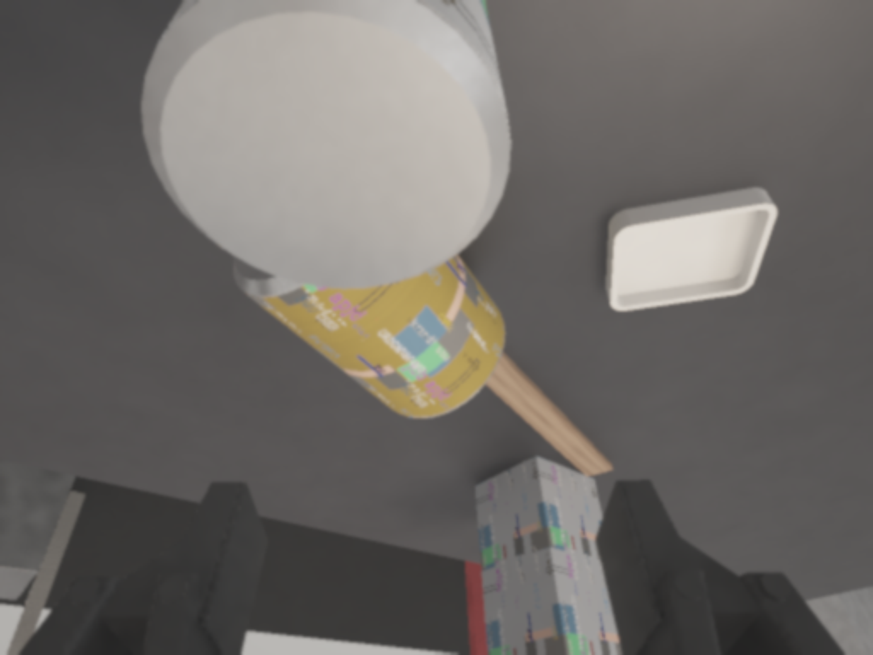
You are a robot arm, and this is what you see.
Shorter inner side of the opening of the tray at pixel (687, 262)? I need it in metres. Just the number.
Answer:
0.055
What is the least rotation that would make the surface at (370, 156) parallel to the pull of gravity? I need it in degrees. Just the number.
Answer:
90
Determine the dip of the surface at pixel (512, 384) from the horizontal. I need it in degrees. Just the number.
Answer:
1
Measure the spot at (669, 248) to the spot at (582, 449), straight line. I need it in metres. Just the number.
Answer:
0.214
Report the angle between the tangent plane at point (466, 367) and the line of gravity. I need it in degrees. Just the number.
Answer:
51
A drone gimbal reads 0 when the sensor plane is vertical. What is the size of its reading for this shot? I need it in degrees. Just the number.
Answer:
39
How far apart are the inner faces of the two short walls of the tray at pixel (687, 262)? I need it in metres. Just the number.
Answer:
0.066
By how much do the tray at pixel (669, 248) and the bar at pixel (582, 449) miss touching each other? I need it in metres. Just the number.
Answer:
0.073
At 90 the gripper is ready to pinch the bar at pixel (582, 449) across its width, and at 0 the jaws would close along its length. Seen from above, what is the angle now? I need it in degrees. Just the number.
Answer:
57
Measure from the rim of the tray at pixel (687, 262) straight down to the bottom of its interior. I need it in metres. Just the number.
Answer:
0.009
